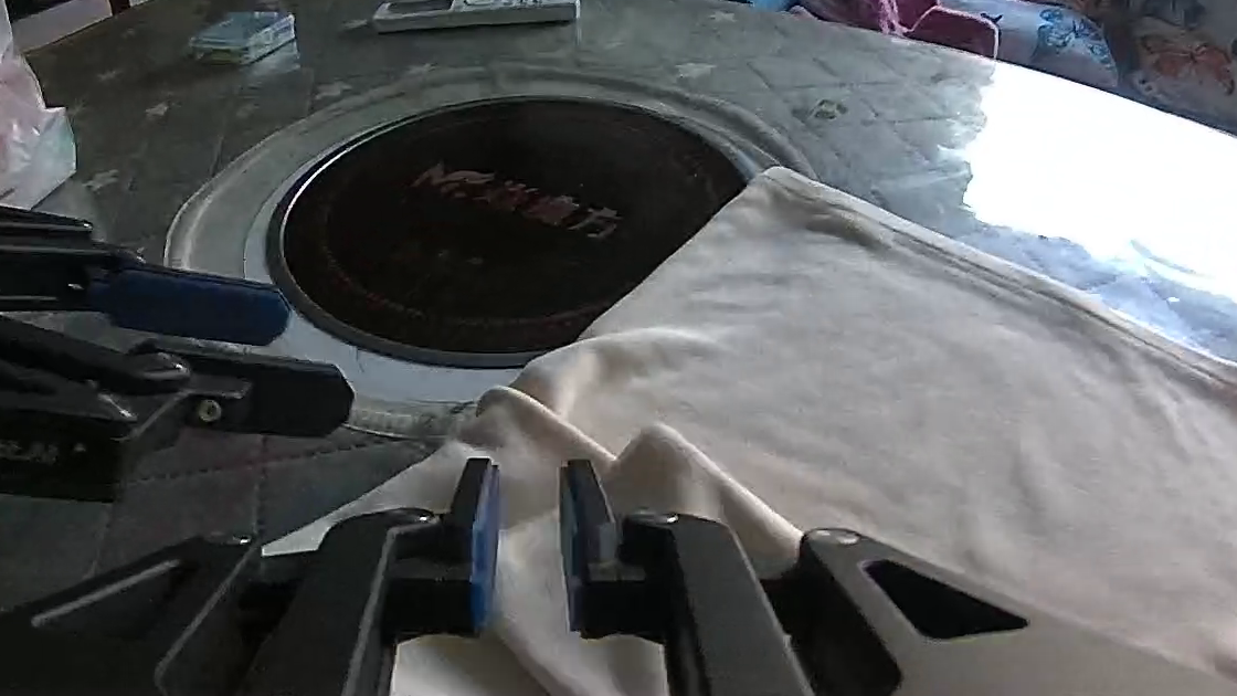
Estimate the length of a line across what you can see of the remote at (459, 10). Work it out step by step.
Physical span ≈ 15.8 cm
Opposite edges: (372, 16), (578, 3)
Span in the image = √((578 - 372)² + (16 - 3)²) = 206 px
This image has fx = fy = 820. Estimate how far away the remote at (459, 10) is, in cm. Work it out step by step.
Distance = focal length · physical span / span in the image = 820 · 15.8 / 206 = 62.9 cm
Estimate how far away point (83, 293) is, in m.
0.197
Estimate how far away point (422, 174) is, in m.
0.422
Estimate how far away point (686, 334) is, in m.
0.296
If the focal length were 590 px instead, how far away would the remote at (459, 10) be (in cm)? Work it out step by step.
Distance = focal length · physical span / span in the image = 590 · 15.8 / 206 = 45.3 cm
